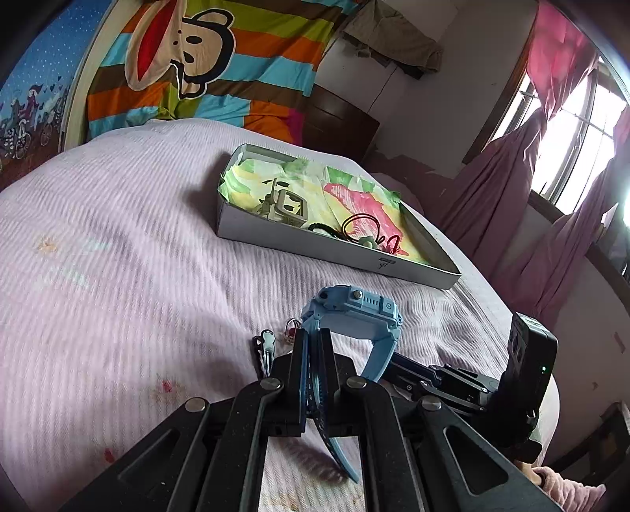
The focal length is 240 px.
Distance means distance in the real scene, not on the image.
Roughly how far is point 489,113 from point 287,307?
150.4 centimetres

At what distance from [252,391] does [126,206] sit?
0.17 metres

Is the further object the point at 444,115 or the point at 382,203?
the point at 444,115

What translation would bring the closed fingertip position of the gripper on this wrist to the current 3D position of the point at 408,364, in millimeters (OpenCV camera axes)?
(74, 33, 35)

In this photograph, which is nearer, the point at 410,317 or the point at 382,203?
the point at 410,317

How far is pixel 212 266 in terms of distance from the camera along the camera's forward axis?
6.97 inches

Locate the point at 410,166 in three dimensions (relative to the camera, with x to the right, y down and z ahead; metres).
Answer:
(0.638, -0.700, 1.364)

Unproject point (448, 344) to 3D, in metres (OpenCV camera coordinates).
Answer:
(0.174, 0.088, 0.264)

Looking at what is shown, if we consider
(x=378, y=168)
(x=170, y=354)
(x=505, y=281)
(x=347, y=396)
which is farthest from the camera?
(x=378, y=168)

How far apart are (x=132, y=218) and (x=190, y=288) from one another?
0.237 ft

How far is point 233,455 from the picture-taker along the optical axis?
0.04 metres

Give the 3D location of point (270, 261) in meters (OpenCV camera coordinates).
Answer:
(-0.037, -0.012, 0.217)

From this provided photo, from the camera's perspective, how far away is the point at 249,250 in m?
0.21

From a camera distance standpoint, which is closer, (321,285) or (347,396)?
(347,396)

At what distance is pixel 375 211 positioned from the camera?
0.43 m

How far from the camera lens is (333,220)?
1.102 feet

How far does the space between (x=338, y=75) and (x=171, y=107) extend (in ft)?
3.78

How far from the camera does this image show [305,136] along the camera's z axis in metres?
1.48

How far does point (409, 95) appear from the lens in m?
1.40

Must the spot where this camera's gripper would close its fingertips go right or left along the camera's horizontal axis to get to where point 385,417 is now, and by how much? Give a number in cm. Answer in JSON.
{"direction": "right", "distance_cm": 2.1}

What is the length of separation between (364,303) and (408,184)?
148.5 centimetres

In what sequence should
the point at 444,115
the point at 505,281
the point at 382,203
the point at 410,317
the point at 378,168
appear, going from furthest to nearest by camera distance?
the point at 378,168 > the point at 444,115 > the point at 505,281 > the point at 382,203 > the point at 410,317

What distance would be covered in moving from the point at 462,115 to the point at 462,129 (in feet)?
0.40

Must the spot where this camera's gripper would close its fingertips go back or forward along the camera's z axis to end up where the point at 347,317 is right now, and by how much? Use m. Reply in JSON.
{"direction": "back", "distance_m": 0.020}

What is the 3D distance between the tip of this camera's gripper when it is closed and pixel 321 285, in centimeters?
9.7

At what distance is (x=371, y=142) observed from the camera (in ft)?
5.56

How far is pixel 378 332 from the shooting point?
0.12 meters
